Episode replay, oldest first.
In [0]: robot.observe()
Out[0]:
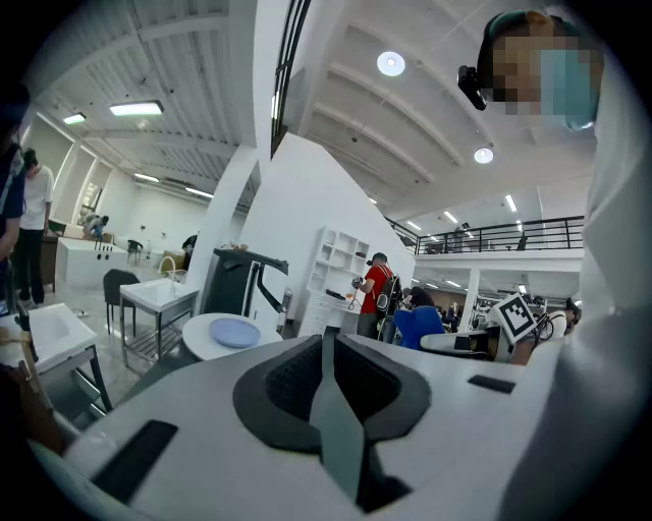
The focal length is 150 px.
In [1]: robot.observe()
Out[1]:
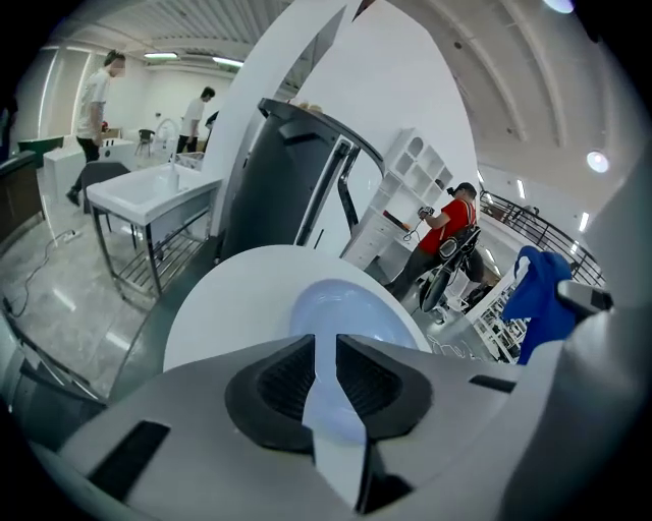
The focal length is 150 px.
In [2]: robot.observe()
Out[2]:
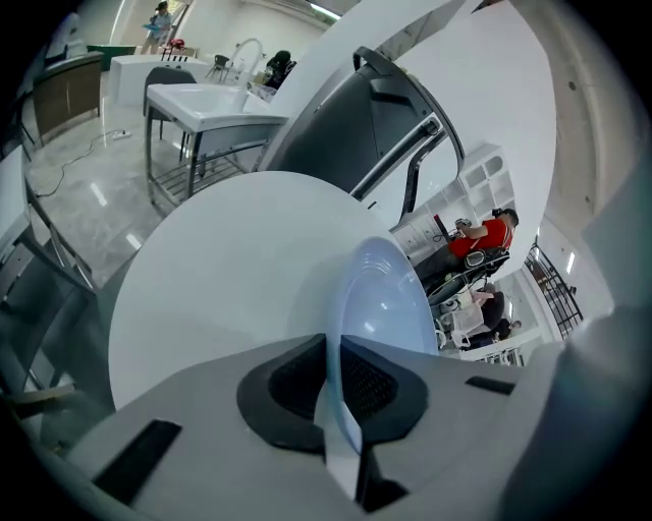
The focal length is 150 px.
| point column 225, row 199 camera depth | 12 centimetres |
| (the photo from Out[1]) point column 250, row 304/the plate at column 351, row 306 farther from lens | the plate at column 351, row 306 |
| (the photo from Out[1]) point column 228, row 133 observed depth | 72 centimetres |
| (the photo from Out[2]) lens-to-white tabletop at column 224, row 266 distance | 10 centimetres |
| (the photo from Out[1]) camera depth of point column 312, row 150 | 54 centimetres |
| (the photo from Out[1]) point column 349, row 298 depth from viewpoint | 27 centimetres |
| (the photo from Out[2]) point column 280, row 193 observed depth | 17 centimetres |
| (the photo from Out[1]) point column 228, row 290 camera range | 19 centimetres |
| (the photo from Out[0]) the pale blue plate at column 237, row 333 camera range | 63 centimetres |
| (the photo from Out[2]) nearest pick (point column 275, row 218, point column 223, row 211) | point column 223, row 211 |
